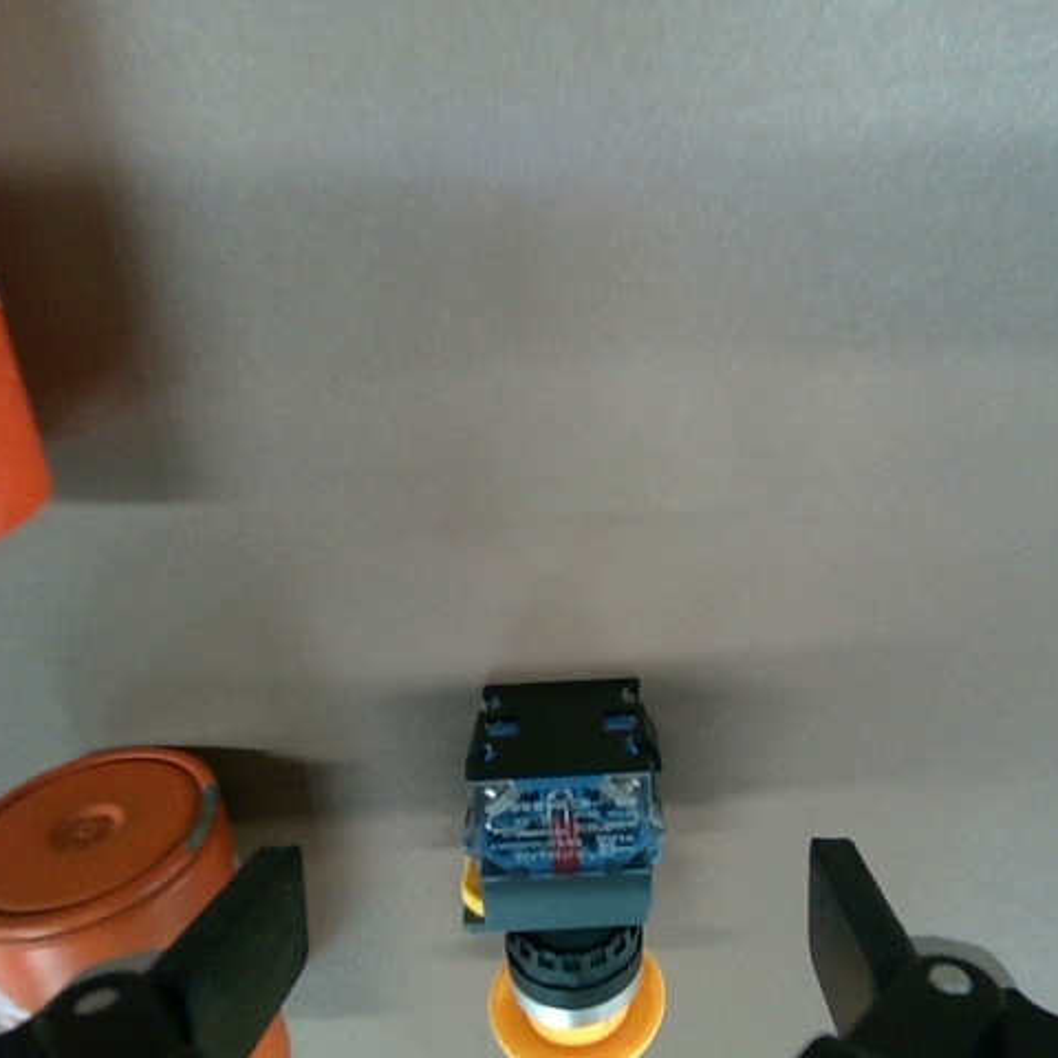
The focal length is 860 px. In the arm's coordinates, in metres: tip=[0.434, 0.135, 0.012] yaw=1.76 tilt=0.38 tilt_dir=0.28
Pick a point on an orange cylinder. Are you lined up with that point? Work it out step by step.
Orange cylinder: at (91, 865)
Going straight down, the gripper lands at: (561, 861)
Gap right in the image ≈ -0.083 m
Gap up in the image ≈ 0.011 m
Image right, in the arm's axes = (cos(yaw), sin(yaw)) = (cos(1.76), sin(1.76)) = (-0.188, 0.982)
Image up, in the arm's axes = (-sin(yaw), cos(yaw)) = (-0.982, -0.188)
Move = gap right × image right + gap up × image up = -0.083 × (-0.188, 0.982) + 0.011 × (-0.982, -0.188) = (0.005, -0.084) m
Goal = tip + move = (0.434, 0.135) + (0.005, -0.084) = (0.439, 0.051) m
Distance to move = √(0.005² + (-0.084)²) = 0.084 m
Lined up (within 0.02 m)? 0.084 ≥ 0.02, so no
